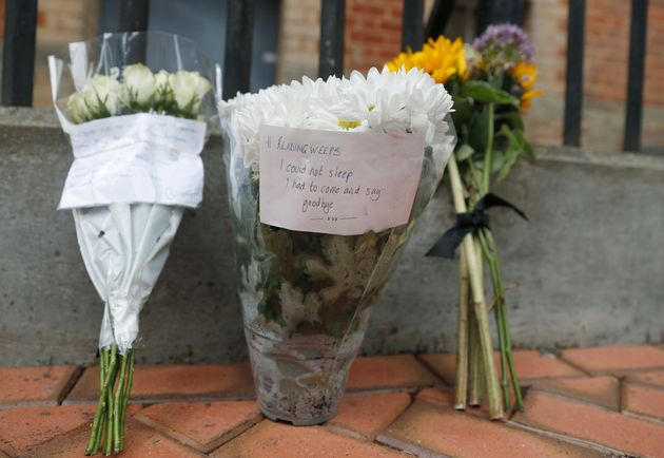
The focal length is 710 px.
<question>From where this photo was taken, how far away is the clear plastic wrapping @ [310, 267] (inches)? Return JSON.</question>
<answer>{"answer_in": 26.2}</answer>
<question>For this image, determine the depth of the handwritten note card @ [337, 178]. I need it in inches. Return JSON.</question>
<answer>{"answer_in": 25.2}</answer>
